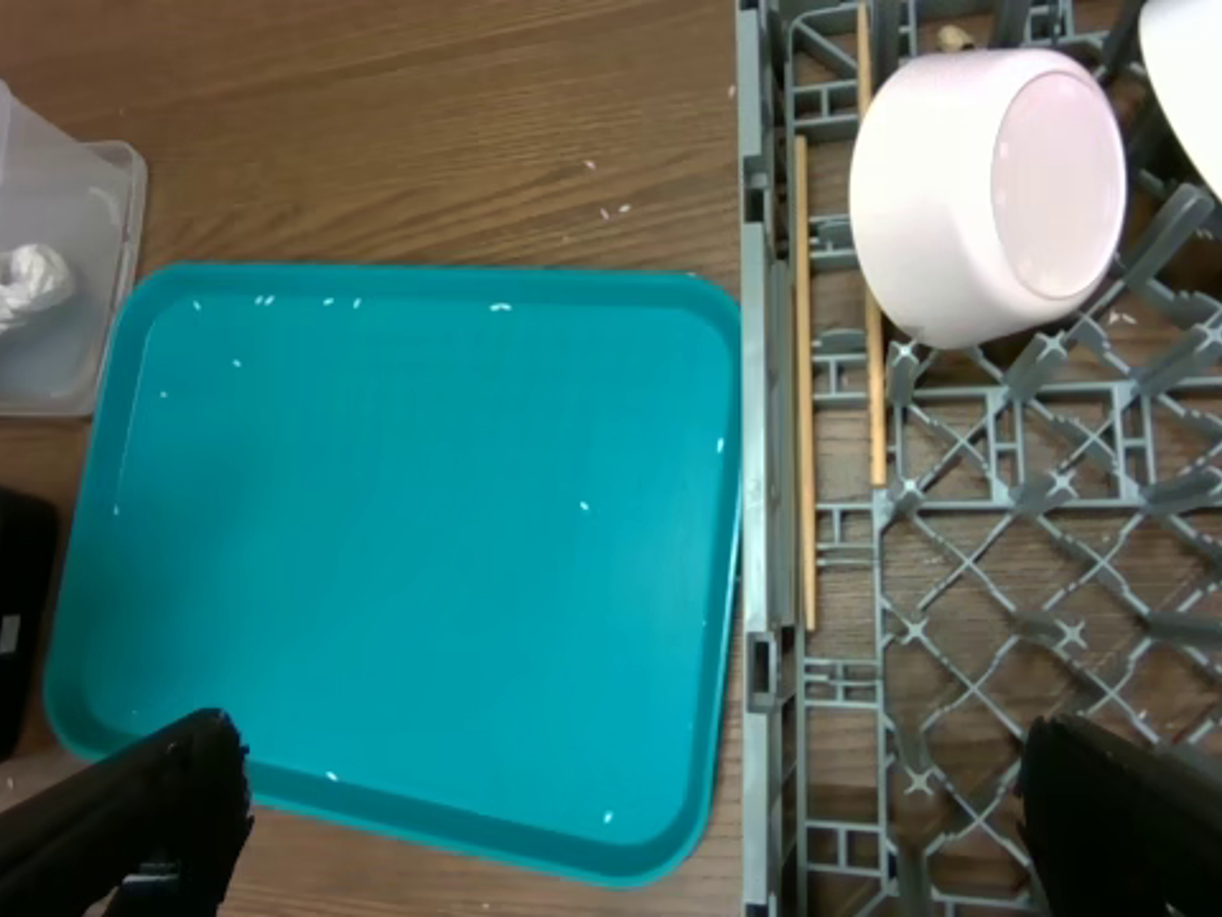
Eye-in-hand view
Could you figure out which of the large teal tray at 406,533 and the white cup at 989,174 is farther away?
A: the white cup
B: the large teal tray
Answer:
B
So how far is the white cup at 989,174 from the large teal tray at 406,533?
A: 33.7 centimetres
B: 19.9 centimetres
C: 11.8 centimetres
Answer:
A
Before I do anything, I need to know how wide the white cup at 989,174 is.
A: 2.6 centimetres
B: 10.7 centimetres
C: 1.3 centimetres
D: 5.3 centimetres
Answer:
B
